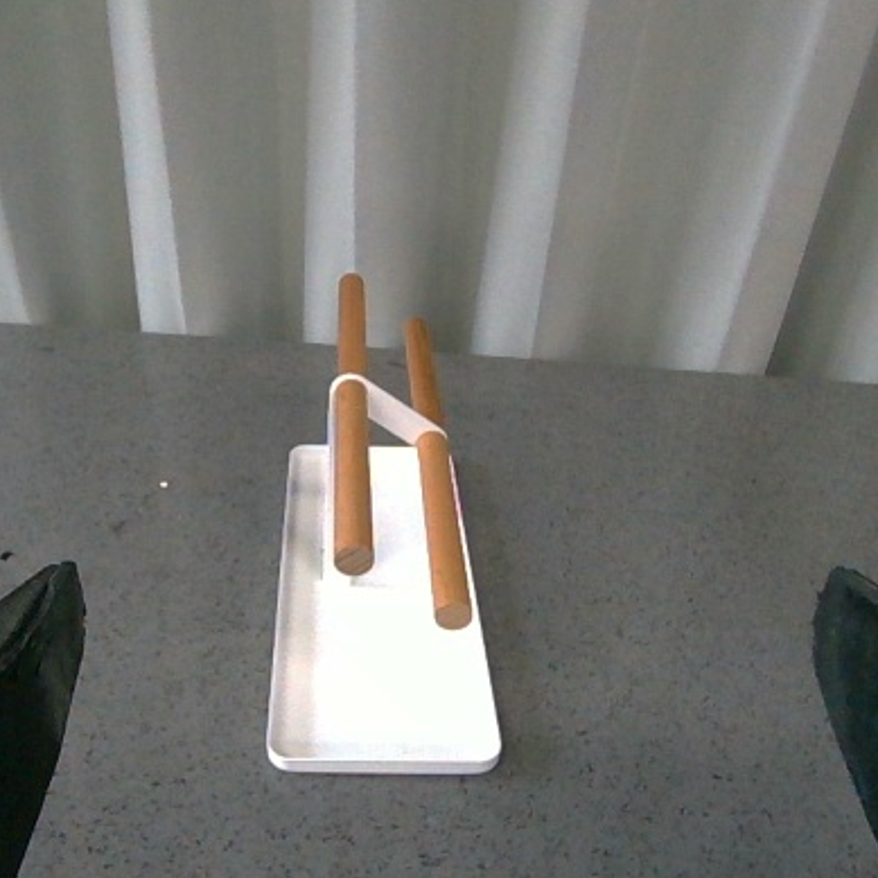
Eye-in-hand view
The along-axis distance from the fingertips to the white tray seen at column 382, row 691 works out to twenty-three centimetres.
For the arm to point straight at the white tray, its up/down shift in the gripper's own frame is twenty-seven centimetres down.
